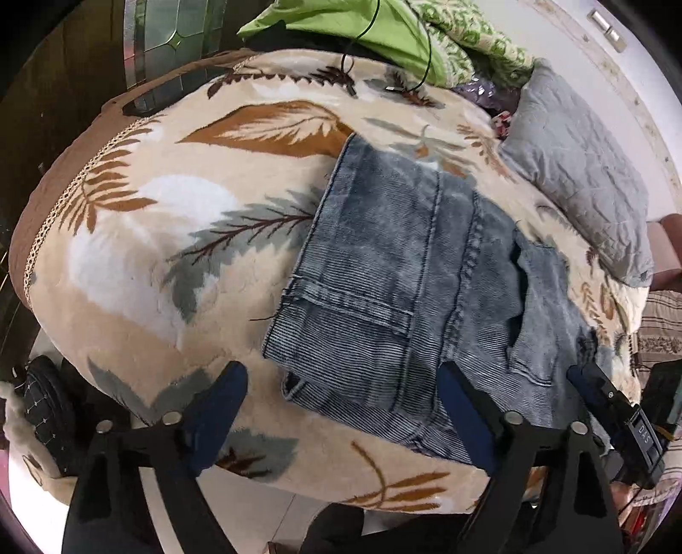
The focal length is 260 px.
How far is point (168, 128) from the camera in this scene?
16.5 cm

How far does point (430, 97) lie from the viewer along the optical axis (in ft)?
1.258

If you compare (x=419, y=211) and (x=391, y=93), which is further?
(x=391, y=93)

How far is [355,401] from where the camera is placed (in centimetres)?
11.5

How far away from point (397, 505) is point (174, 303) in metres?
0.195

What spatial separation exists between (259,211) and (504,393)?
201mm

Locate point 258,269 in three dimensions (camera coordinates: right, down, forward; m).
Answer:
(-0.047, -0.013, 0.146)

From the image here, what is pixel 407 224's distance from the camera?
0.144 metres

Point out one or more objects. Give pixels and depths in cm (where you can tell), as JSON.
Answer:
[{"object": "bright green cloth", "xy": [341, 25]}, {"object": "bed", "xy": [149, 238], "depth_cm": 12.8}, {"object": "grey quilted pillow", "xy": [575, 170]}, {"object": "folded pants", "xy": [405, 290], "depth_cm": 13.6}]

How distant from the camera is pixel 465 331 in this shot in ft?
0.459

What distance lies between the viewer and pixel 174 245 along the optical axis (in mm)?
133

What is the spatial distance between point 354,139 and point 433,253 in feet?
0.314

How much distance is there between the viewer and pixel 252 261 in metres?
0.147

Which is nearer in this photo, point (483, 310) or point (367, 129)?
point (483, 310)

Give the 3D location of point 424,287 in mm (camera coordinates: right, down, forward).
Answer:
(46, -3, 139)

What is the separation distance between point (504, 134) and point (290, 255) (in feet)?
2.051

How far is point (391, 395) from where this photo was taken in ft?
0.379

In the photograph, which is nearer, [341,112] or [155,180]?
[155,180]
